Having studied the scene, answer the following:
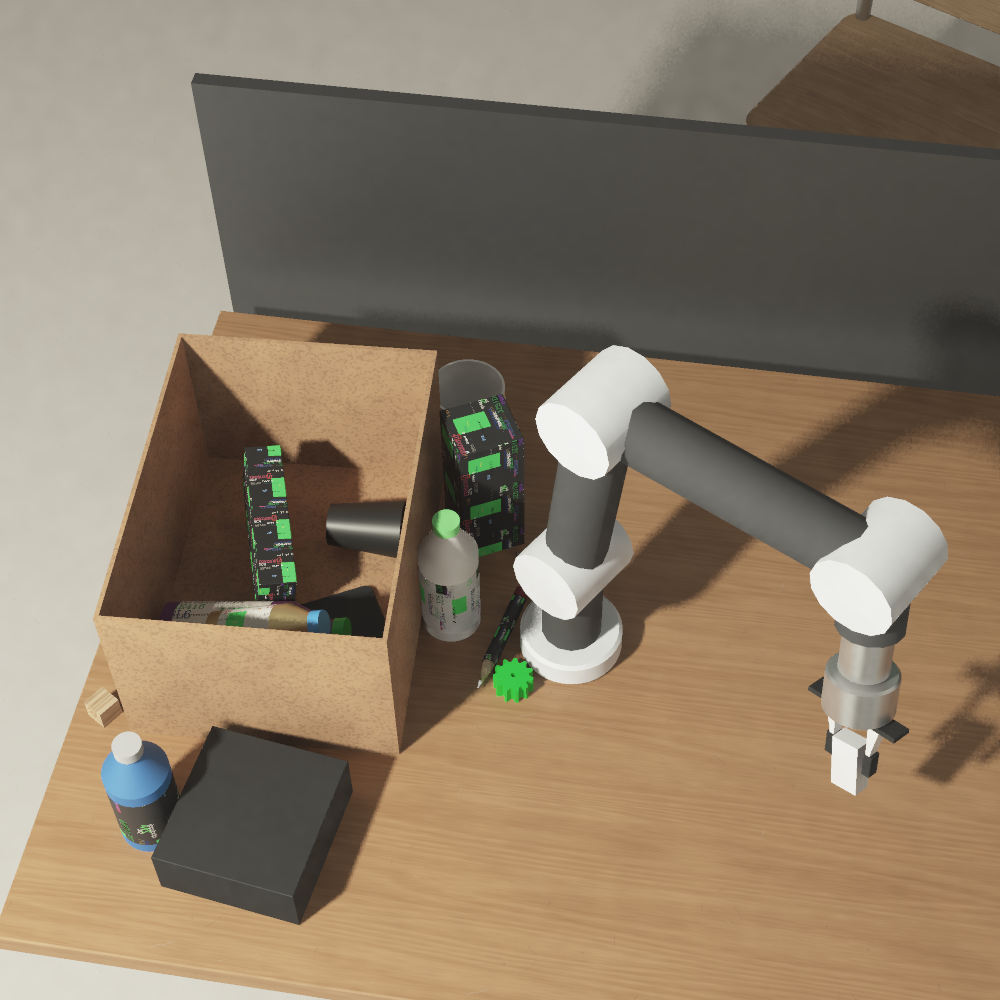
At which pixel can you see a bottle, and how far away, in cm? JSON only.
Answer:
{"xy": [139, 789], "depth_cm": 177.5}

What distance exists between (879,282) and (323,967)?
3.567ft

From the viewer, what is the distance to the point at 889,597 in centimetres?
158.0

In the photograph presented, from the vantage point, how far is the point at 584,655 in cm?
197.0

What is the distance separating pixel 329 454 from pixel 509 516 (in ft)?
0.843

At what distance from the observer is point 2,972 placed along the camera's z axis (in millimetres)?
2671

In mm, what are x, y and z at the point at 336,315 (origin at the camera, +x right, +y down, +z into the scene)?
(-225, -254, 2435)

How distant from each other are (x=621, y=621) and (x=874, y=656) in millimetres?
401

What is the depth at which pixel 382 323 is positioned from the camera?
7.981 ft

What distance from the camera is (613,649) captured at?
6.485 feet

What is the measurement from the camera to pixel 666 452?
1635 mm

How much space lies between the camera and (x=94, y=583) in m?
3.121

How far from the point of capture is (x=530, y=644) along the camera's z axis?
1980 millimetres

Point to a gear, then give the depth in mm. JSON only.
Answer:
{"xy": [513, 680], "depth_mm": 1965}

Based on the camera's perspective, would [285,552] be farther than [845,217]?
No

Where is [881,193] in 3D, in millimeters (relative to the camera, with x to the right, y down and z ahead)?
(456, -367, 2113)

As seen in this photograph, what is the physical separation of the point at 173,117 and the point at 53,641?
139.2 centimetres

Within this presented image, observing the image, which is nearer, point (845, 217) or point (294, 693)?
point (294, 693)

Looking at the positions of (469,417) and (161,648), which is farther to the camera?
(469,417)
